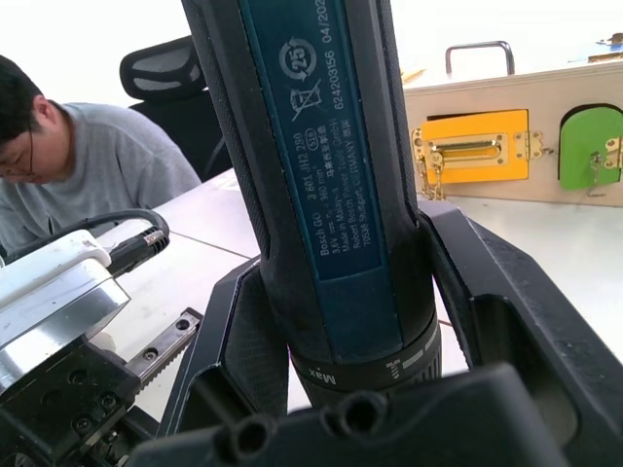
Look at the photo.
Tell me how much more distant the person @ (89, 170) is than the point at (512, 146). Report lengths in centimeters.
49.3 centimeters behind.

